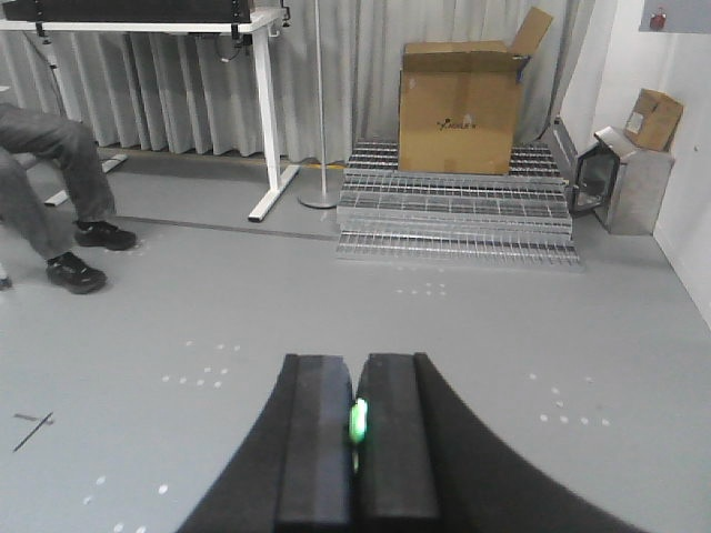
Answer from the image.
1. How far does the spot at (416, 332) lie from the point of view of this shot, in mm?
1765 millimeters
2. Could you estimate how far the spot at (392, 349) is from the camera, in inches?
64.8 inches
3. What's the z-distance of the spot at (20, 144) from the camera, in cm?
198.2 centimeters
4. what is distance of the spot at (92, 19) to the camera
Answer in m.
2.180 meters
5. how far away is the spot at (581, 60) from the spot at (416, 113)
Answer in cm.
106.4 centimeters
